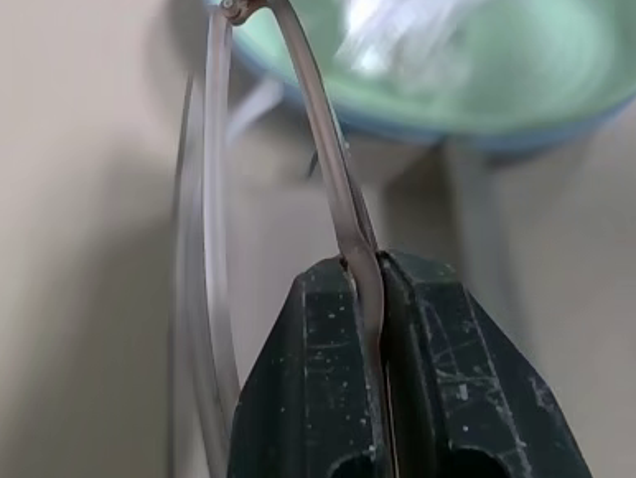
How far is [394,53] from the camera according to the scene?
0.22m

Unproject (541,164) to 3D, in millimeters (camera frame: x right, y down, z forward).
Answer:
(71, -24, 209)

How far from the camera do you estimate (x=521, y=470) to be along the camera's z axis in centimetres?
6.0

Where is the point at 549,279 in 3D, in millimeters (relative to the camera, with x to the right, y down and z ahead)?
(65, 11, 185)

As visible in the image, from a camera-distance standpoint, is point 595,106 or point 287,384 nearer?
point 287,384

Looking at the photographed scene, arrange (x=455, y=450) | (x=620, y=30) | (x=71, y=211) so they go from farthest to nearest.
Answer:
(x=620, y=30) > (x=71, y=211) > (x=455, y=450)

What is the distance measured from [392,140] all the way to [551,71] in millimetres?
70

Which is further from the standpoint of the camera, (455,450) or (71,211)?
(71,211)

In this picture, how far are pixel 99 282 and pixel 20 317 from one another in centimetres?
2.2

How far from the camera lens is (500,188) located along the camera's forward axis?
0.20 meters

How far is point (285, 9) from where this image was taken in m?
0.13

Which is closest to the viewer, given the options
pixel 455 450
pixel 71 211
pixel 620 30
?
pixel 455 450

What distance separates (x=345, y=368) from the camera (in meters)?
0.07

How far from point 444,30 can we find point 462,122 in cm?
5.4

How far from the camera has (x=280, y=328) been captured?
0.255 ft

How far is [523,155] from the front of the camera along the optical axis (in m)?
0.21

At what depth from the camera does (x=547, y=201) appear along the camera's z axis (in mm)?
200

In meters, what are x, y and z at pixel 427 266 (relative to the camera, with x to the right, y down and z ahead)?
(0.014, 0.004, 0.087)

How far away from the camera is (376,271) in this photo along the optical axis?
0.292 ft

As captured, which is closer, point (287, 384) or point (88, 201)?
point (287, 384)

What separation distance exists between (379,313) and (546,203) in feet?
0.43

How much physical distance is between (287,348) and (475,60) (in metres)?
0.18
